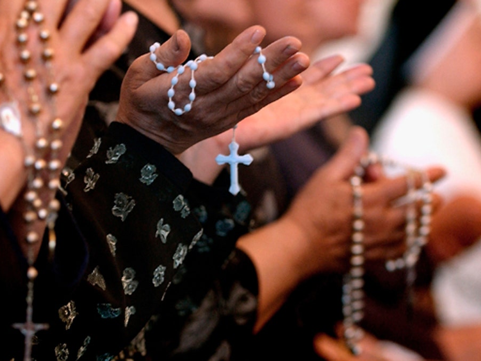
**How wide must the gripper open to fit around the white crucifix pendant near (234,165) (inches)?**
1.2 inches

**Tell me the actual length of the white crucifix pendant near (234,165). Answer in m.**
0.048 meters

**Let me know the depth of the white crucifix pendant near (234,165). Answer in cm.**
88.6 centimeters

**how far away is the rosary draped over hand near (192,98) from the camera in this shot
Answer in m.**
0.769 meters

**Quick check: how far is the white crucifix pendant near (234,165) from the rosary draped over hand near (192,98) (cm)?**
13.1 centimeters

